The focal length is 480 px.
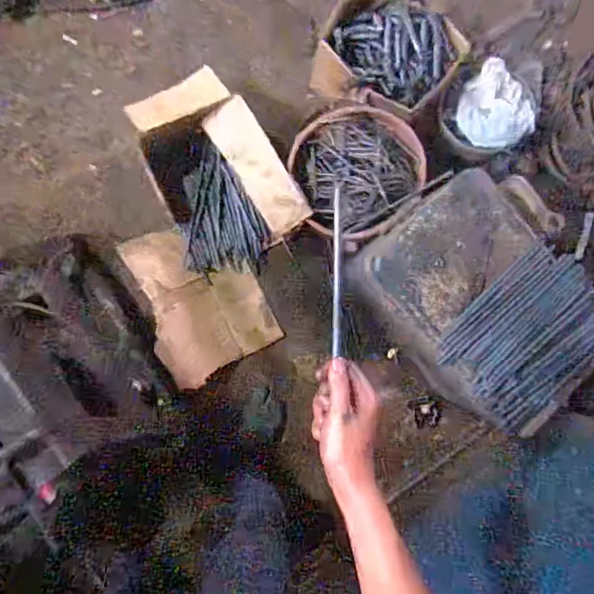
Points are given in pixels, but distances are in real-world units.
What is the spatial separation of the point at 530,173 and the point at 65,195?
1.297 meters

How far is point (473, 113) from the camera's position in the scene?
46.26 inches

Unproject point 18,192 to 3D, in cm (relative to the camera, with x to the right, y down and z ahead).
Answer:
(-67.7, -25.4, 117.2)

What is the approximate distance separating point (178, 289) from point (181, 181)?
266 mm

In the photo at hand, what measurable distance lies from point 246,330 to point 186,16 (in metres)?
0.848

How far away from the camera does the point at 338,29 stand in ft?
3.618

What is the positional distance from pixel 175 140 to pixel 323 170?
1.171ft

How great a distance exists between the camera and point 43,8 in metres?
1.167

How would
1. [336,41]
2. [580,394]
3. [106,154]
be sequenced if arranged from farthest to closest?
1. [106,154]
2. [336,41]
3. [580,394]

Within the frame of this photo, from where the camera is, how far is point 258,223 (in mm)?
1218

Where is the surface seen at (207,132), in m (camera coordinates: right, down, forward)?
(-0.212, -0.392, 1.140)

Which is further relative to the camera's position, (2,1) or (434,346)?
(2,1)

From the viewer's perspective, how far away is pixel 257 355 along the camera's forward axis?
4.004ft

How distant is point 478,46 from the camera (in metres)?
1.399

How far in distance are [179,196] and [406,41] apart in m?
0.630

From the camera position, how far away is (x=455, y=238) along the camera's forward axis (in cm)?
93.7

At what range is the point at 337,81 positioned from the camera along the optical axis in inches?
43.97

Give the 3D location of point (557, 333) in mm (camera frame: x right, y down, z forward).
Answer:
(514, 72, 946)

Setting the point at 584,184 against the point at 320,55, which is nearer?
the point at 320,55

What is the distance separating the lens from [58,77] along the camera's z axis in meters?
1.200

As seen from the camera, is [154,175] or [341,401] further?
[154,175]

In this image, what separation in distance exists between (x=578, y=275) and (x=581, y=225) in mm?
538

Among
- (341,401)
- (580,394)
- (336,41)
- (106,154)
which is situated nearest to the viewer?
(341,401)
